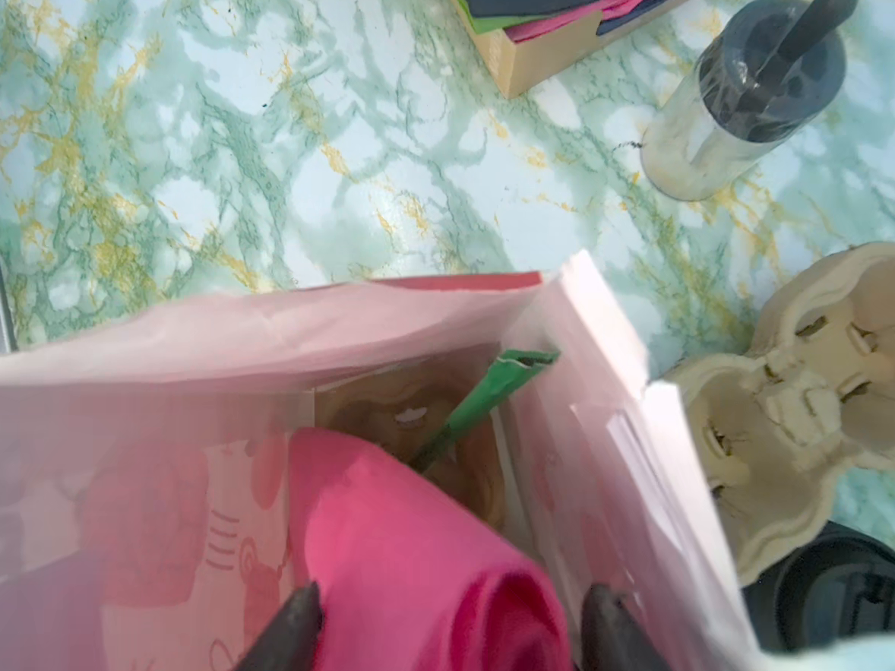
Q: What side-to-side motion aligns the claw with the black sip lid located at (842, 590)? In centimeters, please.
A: 21.3 centimeters right, approximately.
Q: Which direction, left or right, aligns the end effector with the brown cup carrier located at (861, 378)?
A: Right, that's it.
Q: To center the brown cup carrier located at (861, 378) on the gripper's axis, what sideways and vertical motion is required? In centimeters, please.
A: It's 25.6 centimeters right and 8.3 centimeters down in the gripper's frame.
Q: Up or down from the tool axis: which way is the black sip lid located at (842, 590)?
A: For pointing at the black sip lid located at (842, 590), the required vertical shift in the end effector's frame is down.
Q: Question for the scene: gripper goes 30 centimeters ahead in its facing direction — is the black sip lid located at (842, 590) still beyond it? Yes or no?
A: no
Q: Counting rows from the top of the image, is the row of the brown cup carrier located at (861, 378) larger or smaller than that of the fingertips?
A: The row number is smaller for the brown cup carrier located at (861, 378).
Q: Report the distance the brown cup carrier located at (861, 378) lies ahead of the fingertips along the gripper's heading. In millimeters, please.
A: Roughly 201 millimeters.
